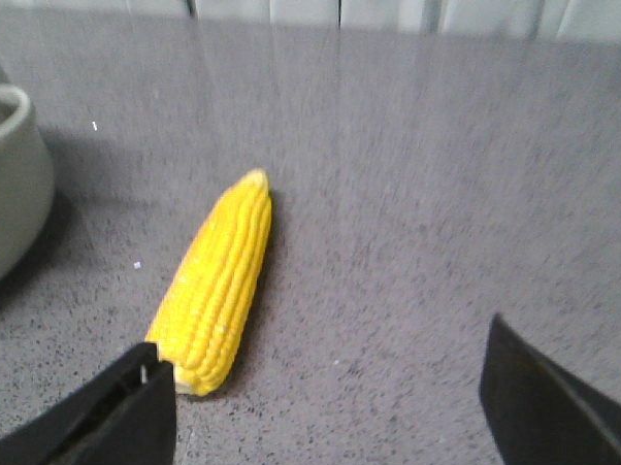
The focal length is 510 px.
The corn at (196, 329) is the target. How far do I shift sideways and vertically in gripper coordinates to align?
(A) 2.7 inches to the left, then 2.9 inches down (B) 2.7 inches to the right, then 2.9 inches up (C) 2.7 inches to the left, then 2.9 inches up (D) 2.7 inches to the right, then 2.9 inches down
A

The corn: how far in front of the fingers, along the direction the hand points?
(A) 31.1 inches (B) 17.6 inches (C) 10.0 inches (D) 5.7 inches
D

